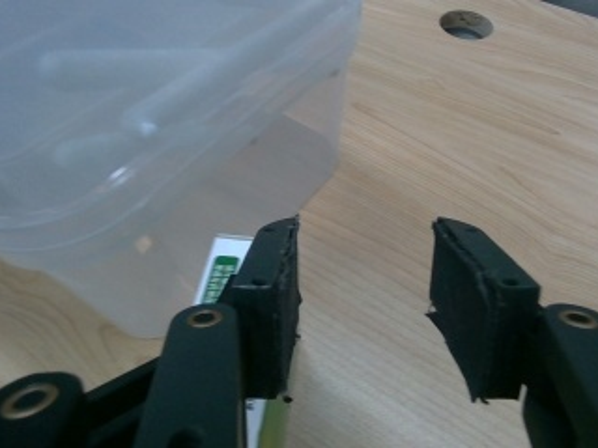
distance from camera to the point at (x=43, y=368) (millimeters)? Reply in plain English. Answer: The z-distance from the camera to the point at (x=43, y=368) is 209mm.
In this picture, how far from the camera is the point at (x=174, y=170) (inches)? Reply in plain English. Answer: The camera sees the point at (x=174, y=170) at a depth of 5.5in.
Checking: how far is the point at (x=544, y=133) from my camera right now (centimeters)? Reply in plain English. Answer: The point at (x=544, y=133) has a depth from the camera of 28.5cm.
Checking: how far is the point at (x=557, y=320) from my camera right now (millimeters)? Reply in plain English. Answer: In camera coordinates, the point at (x=557, y=320) has a depth of 64mm.
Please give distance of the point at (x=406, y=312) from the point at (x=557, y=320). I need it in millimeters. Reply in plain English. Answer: Measured in 3D, the distance from the point at (x=406, y=312) to the point at (x=557, y=320) is 155mm.
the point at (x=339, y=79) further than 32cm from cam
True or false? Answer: false
